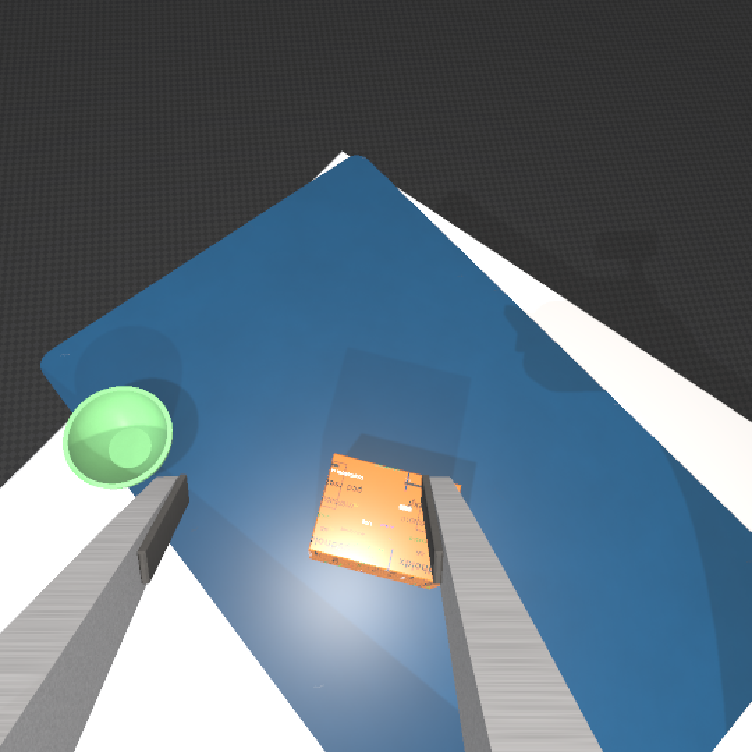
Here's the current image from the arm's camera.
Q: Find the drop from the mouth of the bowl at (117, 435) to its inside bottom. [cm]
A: 3.4
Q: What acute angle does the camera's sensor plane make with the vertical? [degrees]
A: 68
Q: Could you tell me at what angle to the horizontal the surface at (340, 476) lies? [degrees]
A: 0
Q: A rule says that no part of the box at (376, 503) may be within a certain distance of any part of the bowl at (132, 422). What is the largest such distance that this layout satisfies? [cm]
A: 12.4
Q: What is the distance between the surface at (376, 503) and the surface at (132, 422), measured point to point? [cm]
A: 21.6
